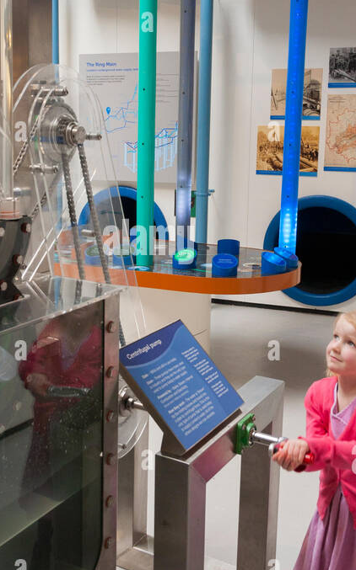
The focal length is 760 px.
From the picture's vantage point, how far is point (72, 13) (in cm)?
620

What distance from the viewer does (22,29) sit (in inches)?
65.9

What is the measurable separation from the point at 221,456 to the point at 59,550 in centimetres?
48

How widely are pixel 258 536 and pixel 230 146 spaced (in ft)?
13.5

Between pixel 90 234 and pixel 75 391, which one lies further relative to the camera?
pixel 90 234

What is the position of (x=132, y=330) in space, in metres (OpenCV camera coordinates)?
(-0.13, 0.13, 2.13)

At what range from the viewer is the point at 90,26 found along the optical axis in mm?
6165

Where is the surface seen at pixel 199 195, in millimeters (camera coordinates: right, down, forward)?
(157, -662, 5621)

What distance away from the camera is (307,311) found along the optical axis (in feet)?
19.6

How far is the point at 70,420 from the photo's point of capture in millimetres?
1545

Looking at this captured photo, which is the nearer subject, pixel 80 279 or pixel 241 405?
pixel 80 279

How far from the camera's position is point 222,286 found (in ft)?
12.7

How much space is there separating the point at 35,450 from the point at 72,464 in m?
0.15

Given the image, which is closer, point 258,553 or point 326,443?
point 326,443

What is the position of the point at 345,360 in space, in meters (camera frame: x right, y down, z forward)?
(0.41, 0.19, 1.88)

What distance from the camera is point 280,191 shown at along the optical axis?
586cm

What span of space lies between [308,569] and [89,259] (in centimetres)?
102

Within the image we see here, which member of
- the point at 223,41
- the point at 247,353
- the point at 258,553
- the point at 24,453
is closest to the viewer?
the point at 24,453

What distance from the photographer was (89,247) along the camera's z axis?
75.5 inches

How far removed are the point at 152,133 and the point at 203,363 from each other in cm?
206

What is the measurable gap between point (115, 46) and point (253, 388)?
14.9 ft

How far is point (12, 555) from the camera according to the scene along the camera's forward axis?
1.43 meters

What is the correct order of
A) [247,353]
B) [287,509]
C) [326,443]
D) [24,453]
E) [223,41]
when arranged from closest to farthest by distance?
1. [24,453]
2. [326,443]
3. [287,509]
4. [247,353]
5. [223,41]
